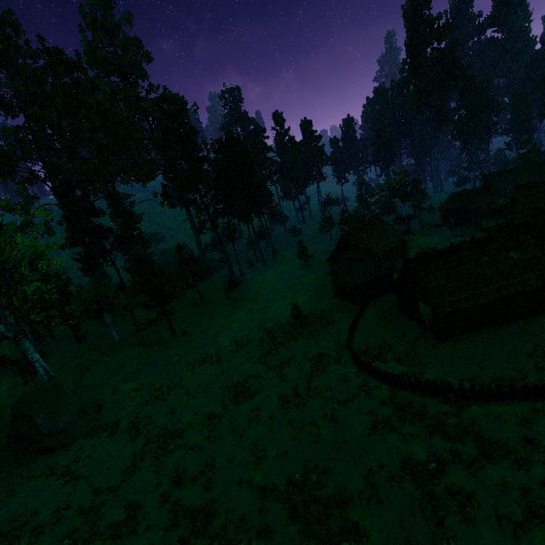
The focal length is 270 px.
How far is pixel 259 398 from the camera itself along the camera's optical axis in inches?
1000

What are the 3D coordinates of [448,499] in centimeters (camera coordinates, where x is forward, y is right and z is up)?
(1270, 820, -1058)

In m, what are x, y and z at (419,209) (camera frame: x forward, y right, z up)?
(68.62, 36.99, 15.76)

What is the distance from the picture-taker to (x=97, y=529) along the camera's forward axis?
1733 centimetres

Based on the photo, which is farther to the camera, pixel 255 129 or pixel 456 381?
pixel 255 129

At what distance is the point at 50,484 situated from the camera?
22.0 meters

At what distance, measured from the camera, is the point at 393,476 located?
14.5m

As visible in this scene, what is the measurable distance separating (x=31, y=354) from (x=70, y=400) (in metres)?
7.23

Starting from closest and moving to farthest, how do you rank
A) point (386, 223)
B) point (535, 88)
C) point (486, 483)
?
point (486, 483) < point (386, 223) < point (535, 88)

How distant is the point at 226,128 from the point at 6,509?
83238 millimetres

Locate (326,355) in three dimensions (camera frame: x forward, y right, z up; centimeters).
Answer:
(2816, 559, -858)

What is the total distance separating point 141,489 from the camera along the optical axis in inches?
761

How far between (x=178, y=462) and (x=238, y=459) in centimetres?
496

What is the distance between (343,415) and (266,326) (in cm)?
2039

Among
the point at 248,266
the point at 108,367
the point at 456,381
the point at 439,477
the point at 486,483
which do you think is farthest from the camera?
the point at 248,266

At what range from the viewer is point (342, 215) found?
61.8 m

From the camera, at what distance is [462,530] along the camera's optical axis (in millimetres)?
11742

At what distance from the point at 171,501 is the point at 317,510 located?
31.7 ft

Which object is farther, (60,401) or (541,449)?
(60,401)

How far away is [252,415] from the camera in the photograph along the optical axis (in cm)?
2361

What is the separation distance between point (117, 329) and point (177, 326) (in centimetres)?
962

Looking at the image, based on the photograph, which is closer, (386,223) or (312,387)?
(312,387)

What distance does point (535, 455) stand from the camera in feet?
43.2
